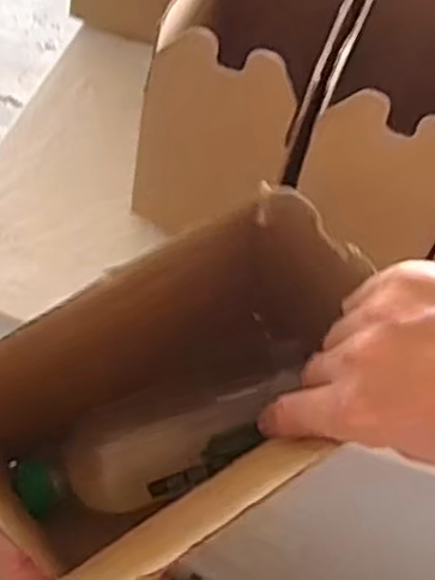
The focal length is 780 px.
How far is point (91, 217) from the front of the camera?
0.617 metres

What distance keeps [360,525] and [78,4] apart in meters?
0.784

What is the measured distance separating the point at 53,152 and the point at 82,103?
6.4cm

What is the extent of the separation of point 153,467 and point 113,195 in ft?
0.740

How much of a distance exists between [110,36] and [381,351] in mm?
529

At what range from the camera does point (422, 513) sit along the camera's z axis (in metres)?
1.101

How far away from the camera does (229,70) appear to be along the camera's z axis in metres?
0.488

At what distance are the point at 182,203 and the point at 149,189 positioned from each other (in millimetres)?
29

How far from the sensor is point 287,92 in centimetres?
48.4

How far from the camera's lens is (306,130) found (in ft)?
1.624

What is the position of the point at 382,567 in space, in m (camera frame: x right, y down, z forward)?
(0.223, 0.377, 1.116)

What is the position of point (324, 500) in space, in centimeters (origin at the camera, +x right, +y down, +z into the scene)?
(14.5, 28.9, 111.7)

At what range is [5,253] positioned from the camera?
0.594 m

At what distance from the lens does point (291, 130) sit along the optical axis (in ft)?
1.636

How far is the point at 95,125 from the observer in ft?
2.167

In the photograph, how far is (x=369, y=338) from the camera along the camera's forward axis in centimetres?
31.0

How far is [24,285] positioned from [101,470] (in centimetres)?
16.7

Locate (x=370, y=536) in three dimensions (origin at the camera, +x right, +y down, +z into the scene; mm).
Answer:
(207, 335, 1113)
